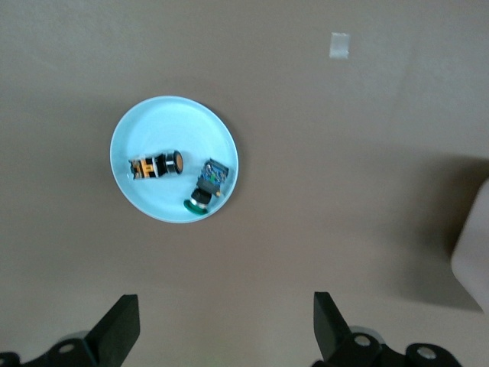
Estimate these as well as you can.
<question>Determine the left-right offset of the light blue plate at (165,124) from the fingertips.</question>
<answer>4.2 inches left</answer>
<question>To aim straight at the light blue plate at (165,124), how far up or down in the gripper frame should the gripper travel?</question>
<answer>5.1 inches up</answer>
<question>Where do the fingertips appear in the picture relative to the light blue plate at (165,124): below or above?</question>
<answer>below</answer>
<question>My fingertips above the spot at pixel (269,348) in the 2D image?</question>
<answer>yes</answer>
